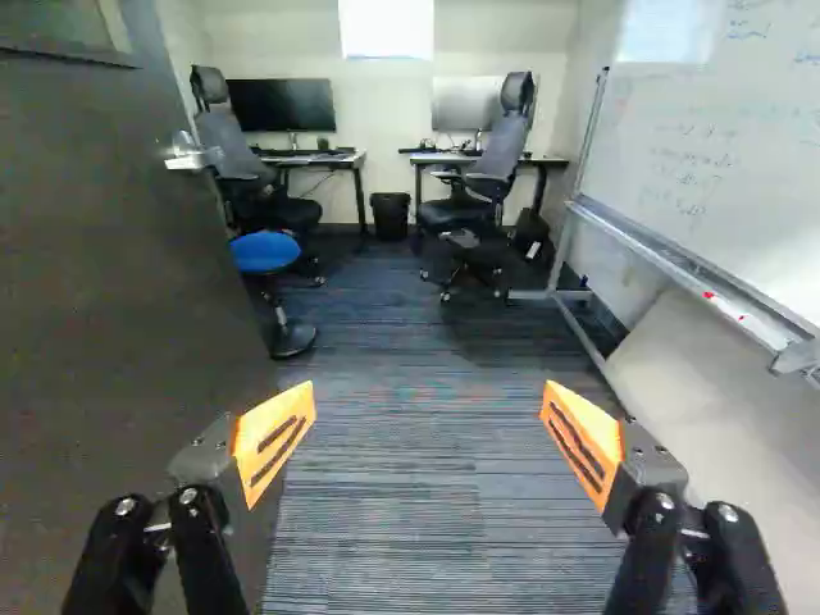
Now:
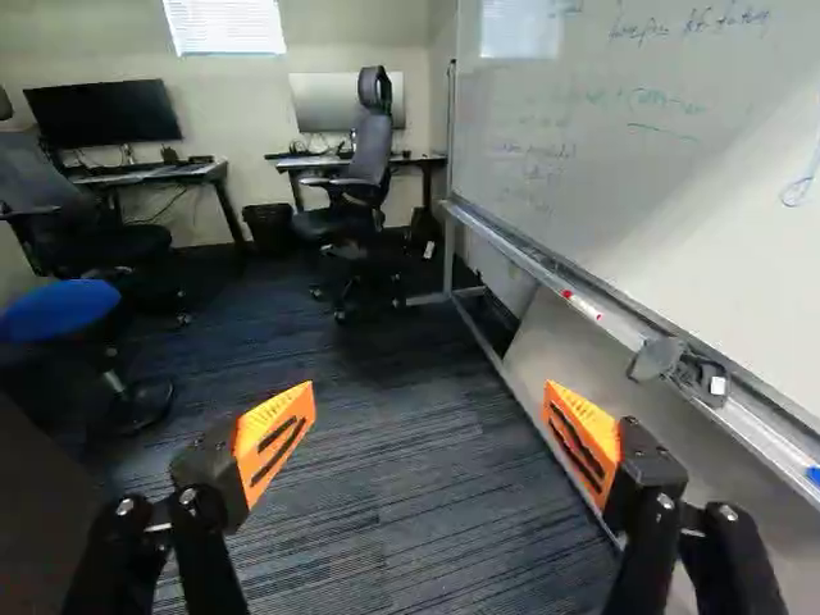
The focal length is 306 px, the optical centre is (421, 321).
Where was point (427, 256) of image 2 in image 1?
[530, 256]
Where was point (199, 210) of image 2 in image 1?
[336, 193]
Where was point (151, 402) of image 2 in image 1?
[301, 338]
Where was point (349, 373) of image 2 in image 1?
[452, 346]
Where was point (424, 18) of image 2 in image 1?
[569, 24]
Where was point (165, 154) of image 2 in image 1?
[320, 143]
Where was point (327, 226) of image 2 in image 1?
[448, 215]
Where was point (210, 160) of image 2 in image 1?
[353, 151]
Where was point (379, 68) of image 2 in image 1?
[527, 73]
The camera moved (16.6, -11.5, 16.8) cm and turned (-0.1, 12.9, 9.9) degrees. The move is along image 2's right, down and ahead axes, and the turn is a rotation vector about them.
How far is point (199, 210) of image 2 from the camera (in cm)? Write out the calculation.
Same point in image 1: (336, 193)
Lens distortion: small
With the camera's turn undone = (336, 193) rotated by (0.1, -12.9, -9.9) degrees = (231, 204)
Disparity in x = 231 - 199 = 32 px
Pixels from centre = 231 - 421 = -190 px
Depth = (focal length × move right - pixels from centre × move ahead) / disparity = (306 × 16.6 - (-190) × 16.8) / 32 = (5079.6 - (-3192)) / 32 = 8271.6 / 32 = 258.5 cm
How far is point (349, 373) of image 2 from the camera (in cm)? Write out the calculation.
Same point in image 1: (452, 346)
Lens distortion: small
With the camera's turn undone = (452, 346) rotated by (0.1, -12.9, -9.9) degrees = (387, 346)
Disparity in x = 387 - 349 = 38 px
Pixels from centre = 387 - 421 = -34 px
Depth = (focal length × move right - pixels from centre × move ahead) / disparity = (306 × 16.6 - (-34) × 16.8) / 38 = (5079.6 - (-571.2)) / 38 = 5650.8 / 38 = 148.7 cm
